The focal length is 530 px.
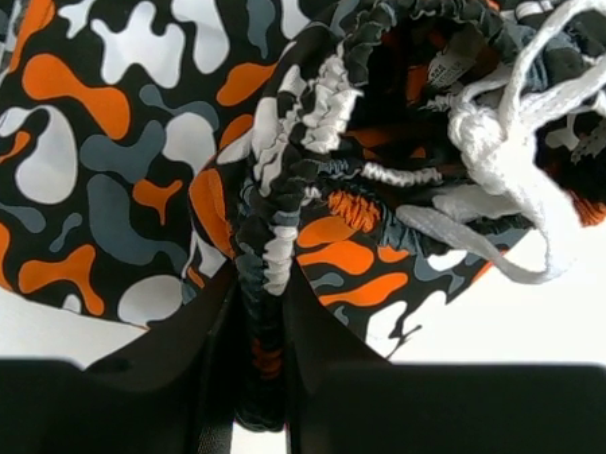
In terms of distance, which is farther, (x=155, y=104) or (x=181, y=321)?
(x=155, y=104)

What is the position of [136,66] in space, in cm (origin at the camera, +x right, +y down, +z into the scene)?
(-8.7, -8.4, 26.9)

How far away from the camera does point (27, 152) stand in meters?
0.278

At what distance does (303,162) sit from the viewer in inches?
4.44

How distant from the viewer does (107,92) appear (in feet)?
0.893

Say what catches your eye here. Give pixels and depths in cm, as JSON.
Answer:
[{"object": "white drawstring", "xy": [513, 139], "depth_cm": 12.8}]

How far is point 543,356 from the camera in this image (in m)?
0.379

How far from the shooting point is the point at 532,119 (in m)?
0.129

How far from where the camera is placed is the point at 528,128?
13.0cm

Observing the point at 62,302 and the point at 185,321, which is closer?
the point at 185,321

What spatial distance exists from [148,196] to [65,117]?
0.200 ft

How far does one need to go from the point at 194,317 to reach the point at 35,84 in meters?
0.227

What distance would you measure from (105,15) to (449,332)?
286 mm

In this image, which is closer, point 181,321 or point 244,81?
point 181,321

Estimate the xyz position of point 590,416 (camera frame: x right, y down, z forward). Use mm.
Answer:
(17, 11, 32)

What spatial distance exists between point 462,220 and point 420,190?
0.049 ft

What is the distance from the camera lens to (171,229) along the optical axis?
30.7cm

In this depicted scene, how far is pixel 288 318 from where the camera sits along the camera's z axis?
98 mm
